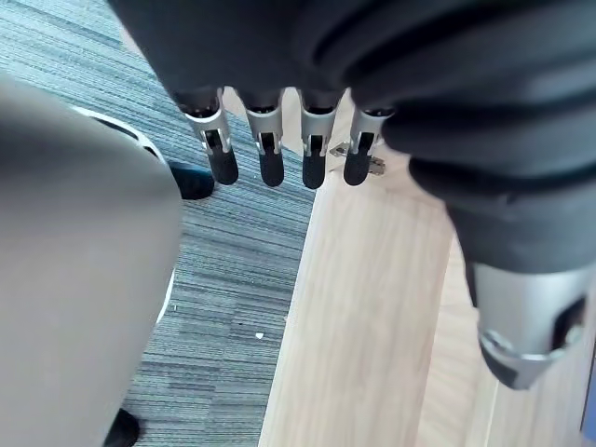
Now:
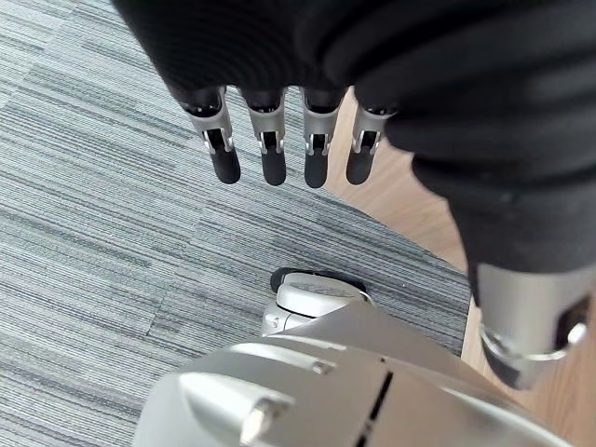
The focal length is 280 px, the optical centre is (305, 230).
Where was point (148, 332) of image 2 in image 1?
out of view
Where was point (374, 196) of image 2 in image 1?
hidden
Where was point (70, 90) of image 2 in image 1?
out of view
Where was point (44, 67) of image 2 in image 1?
out of view
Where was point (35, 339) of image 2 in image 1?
out of view
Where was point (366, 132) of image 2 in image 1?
on the gripper
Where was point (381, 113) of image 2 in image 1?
on the gripper
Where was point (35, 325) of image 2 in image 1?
out of view
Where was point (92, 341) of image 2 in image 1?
out of view
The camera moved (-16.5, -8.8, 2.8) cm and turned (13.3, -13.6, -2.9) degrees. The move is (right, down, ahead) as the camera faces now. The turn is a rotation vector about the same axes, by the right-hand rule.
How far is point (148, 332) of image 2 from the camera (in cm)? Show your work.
Same point in image 1: out of view, so can't triangulate
Depth: about 49.1 cm
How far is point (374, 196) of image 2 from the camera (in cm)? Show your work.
Same point in image 1: hidden, so can't triangulate
Depth: about 47.6 cm
